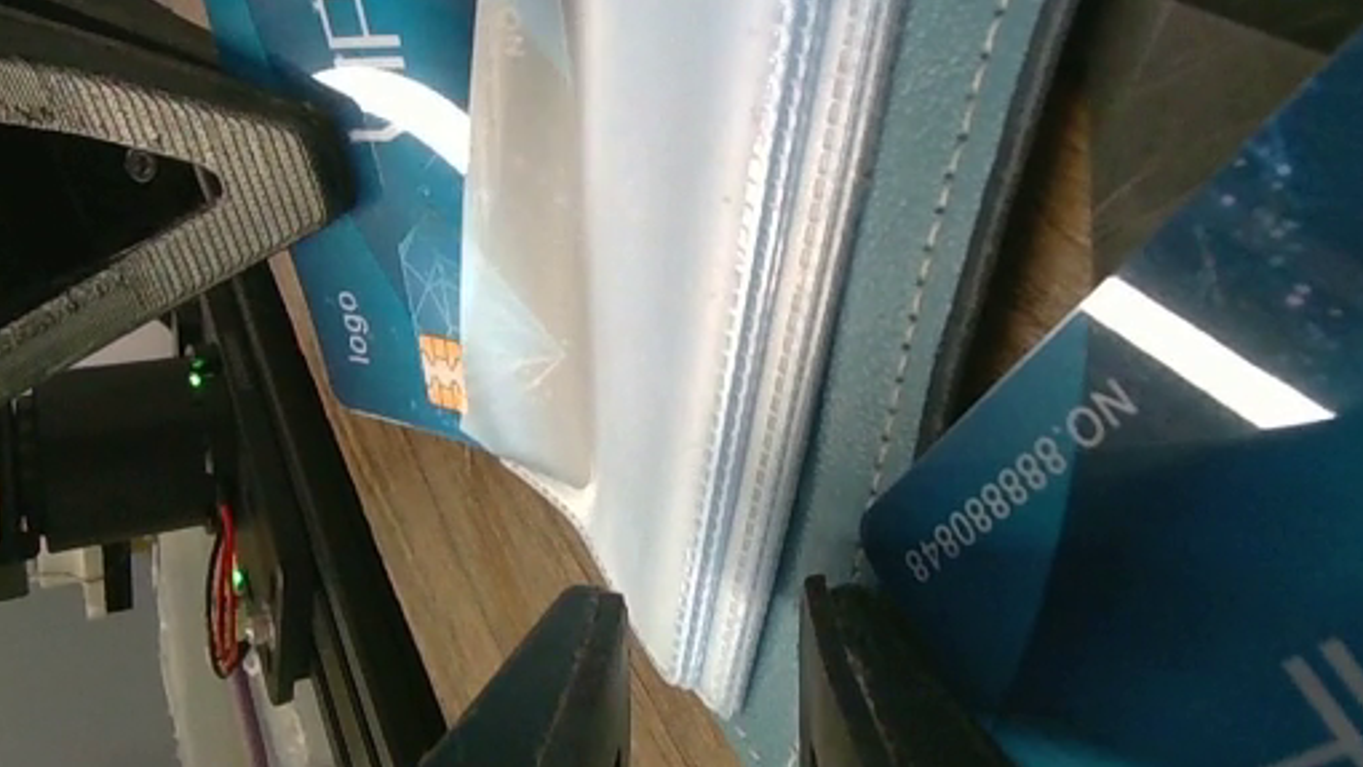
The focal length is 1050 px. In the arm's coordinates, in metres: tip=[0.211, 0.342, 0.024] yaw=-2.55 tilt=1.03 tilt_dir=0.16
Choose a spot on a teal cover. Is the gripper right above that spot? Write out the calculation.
Teal cover: at (1024, 30)
Going straight down, the gripper lands at: (763, 633)
Offset right in the picture ~ 0.029 m
Offset up in the picture ~ 0.053 m
Picture right, in the arm's axes = (cos(yaw), sin(yaw)) = (cos(-2.55), sin(-2.55)) = (-0.830, -0.558)
Picture up, in the arm's axes = (-sin(yaw), cos(yaw)) = (0.558, -0.830)
Move = offset right * picture right + offset up * picture up = 0.029 * (-0.830, -0.558) + 0.053 * (0.558, -0.830) = (0.006, -0.060) m
Target = tip + move = (0.211, 0.342) + (0.006, -0.060) = (0.217, 0.282) m
Length of the move = sqrt(0.006**2 + (-0.060)**2) = 0.060 m
Lined up (within 0.02 m)? 0.060 >= 0.02, so no
